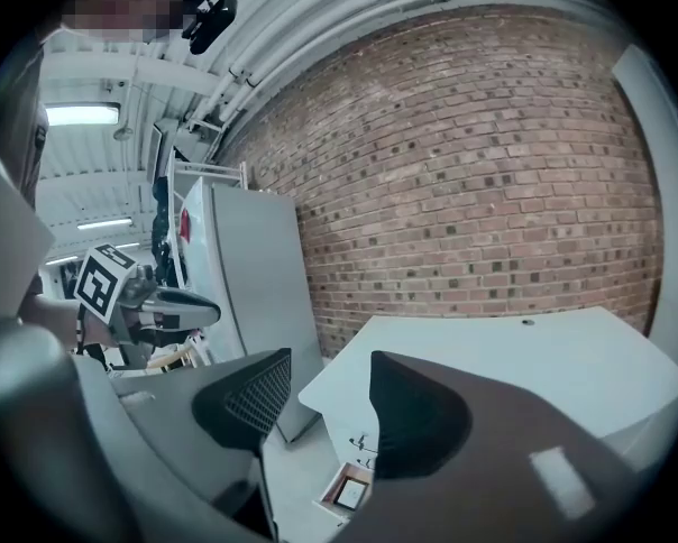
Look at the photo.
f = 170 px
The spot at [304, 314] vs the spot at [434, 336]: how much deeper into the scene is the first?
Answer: 0.400 m
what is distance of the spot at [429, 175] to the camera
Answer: 0.626 m
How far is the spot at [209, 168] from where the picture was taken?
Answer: 1.056 m
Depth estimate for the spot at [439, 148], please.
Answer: 0.573 m
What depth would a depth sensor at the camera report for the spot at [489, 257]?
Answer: 0.564 m
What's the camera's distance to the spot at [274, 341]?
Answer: 0.786 m
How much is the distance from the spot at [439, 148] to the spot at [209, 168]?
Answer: 1.603 m
